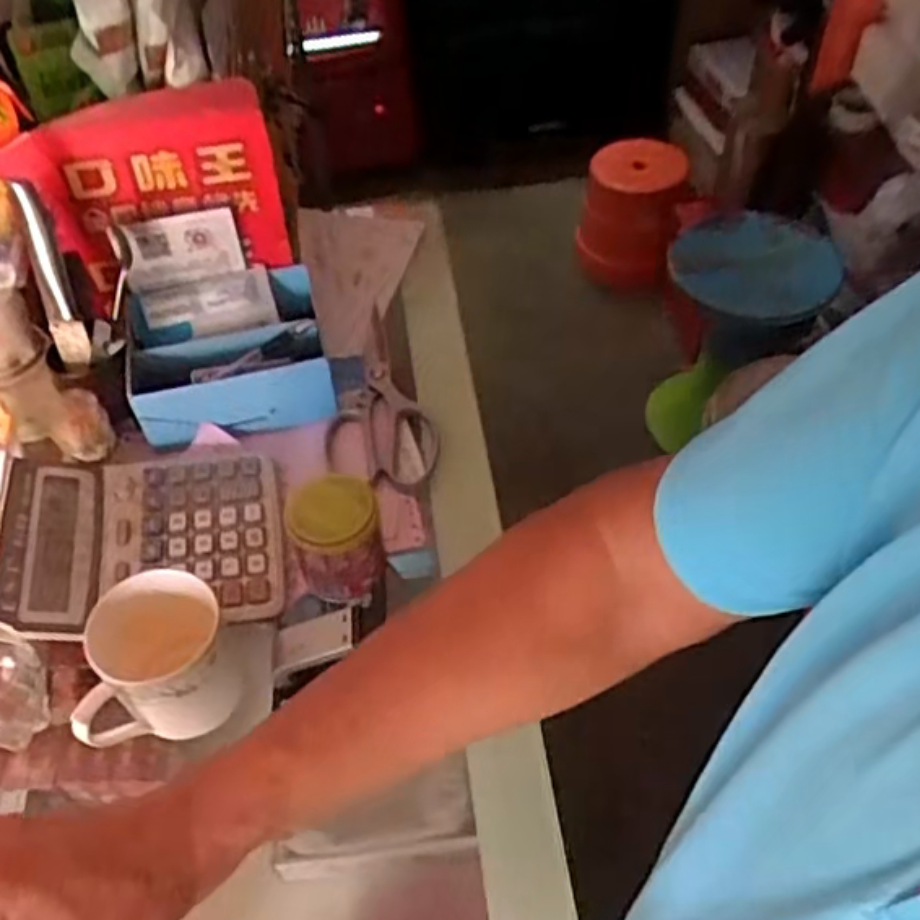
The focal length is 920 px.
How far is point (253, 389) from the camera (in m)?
0.723
